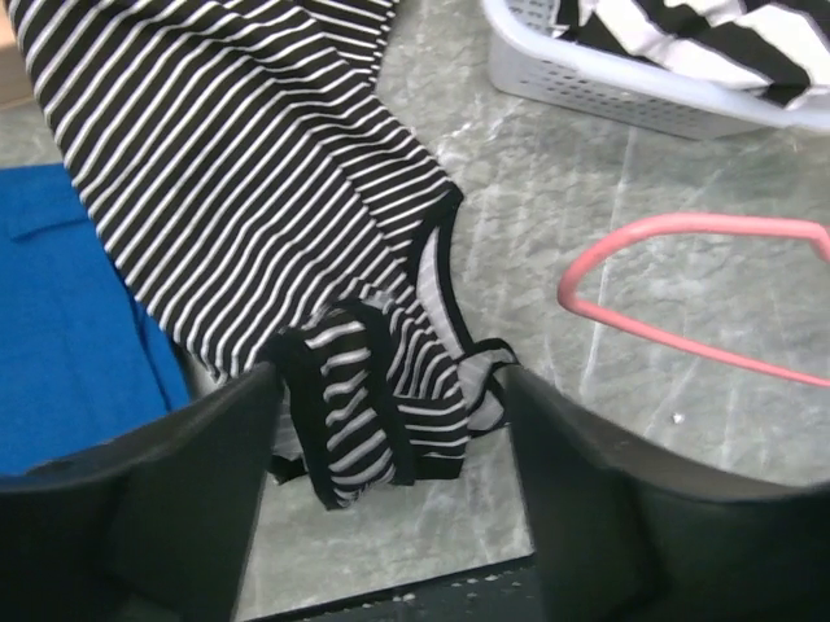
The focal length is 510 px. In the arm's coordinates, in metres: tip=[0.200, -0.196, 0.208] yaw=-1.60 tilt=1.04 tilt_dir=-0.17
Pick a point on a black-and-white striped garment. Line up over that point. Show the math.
Black-and-white striped garment: pixel (257, 195)
Spot straight below the gripper: (355, 377)
Offset right in the image ≈ -0.055 m
Offset up in the image ≈ 0.110 m
Image right, in the arm's axes = (cos(yaw), sin(yaw)) = (cos(-1.60), sin(-1.60)) = (-0.029, -1.000)
Image up, in the arm's axes = (-sin(yaw), cos(yaw)) = (1.000, -0.029)
Move = offset right · image right + offset up · image up = -0.055 · (-0.029, -1.000) + 0.110 · (1.000, -0.029) = (0.112, 0.052) m
Goal = tip + move = (0.200, -0.196) + (0.112, 0.052) = (0.312, -0.144) m
Length of the move = √(0.112² + 0.052²) = 0.123 m
Lined up before moving (within 0.02 m)? 0.123 ≥ 0.02, so no
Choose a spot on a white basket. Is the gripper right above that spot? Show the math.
White basket: pixel (528, 48)
Spot straight below the gripper: (355, 377)
Offset right in the image ≈ 0.089 m
Offset up in the image ≈ 0.181 m
Image right, in the arm's axes = (cos(yaw), sin(yaw)) = (cos(-1.60), sin(-1.60)) = (-0.029, -1.000)
Image up, in the arm's axes = (-sin(yaw), cos(yaw)) = (1.000, -0.029)
Move = offset right · image right + offset up · image up = 0.089 · (-0.029, -1.000) + 0.181 · (1.000, -0.029) = (0.178, -0.094) m
Goal = tip + move = (0.200, -0.196) + (0.178, -0.094) = (0.378, -0.290) m
Length of the move = √(0.178² + (-0.094)²) = 0.201 m
Lined up (within 0.02 m)? 0.201 ≥ 0.02, so no
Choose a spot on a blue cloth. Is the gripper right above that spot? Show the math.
Blue cloth: pixel (91, 372)
Spot straight below the gripper: (355, 377)
Offset right in the image ≈ -0.141 m
Offset up in the image ≈ 0.001 m
Image right, in the arm's axes = (cos(yaw), sin(yaw)) = (cos(-1.60), sin(-1.60)) = (-0.029, -1.000)
Image up, in the arm's axes = (-sin(yaw), cos(yaw)) = (1.000, -0.029)
Move = offset right · image right + offset up · image up = -0.141 · (-0.029, -1.000) + 0.001 · (1.000, -0.029) = (0.005, 0.141) m
Goal = tip + move = (0.200, -0.196) + (0.005, 0.141) = (0.205, -0.055) m
Length of the move = √(0.005² + 0.141²) = 0.141 m
Lined up (within 0.02 m)? 0.141 ≥ 0.02, so no
